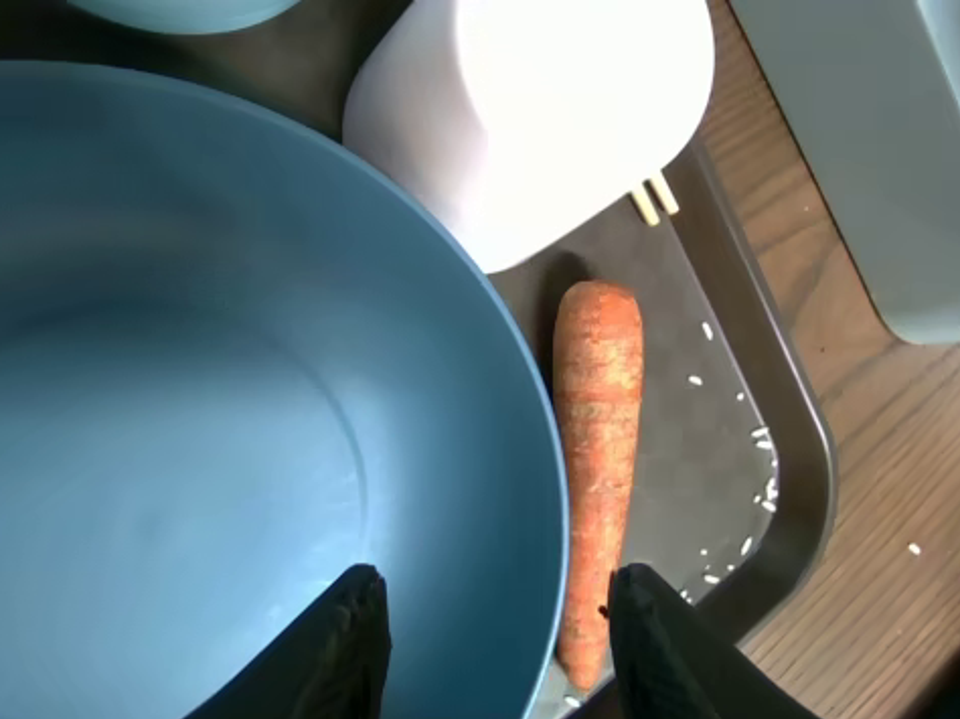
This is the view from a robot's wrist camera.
From the gripper's fingertips, which is farther away: the blue bowl at (144, 406) or the brown tray at (809, 438)?
the brown tray

To line up with the carrot, does the gripper go right or left?
right

